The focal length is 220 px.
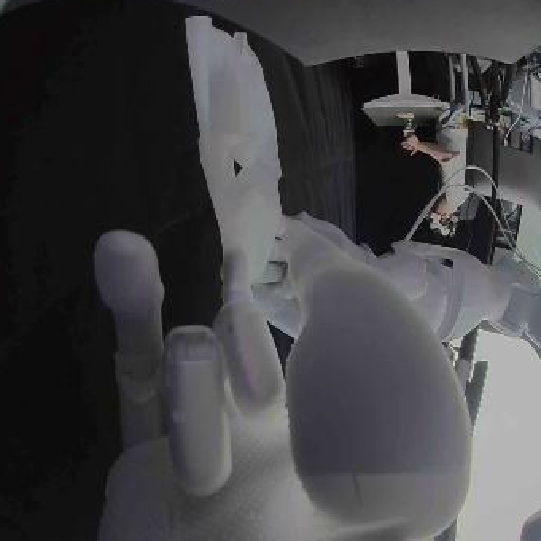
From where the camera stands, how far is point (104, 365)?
0.42 m

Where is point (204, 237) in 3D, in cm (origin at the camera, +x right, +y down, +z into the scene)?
(-22.3, -9.1, 71.1)

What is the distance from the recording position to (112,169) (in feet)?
1.40

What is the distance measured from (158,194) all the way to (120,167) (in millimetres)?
126

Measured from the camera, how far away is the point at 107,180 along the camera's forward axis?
421 mm

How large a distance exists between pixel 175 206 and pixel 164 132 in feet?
0.58

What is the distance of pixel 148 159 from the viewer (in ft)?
1.68

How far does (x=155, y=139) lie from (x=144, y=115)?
63mm

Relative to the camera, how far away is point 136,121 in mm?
459

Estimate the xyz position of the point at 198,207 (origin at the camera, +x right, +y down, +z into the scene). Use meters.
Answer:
(-0.236, -0.168, 0.679)

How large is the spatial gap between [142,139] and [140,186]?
0.10m

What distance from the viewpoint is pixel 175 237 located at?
2.012 feet

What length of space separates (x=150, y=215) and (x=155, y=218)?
0.02 metres

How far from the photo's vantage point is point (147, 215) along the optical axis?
1.724 feet

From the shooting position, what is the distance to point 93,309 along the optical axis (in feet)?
1.33

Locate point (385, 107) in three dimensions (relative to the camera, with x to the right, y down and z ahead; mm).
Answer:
(805, -975, 1277)

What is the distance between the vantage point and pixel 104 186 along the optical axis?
0.42m

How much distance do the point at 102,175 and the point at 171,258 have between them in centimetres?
27.0
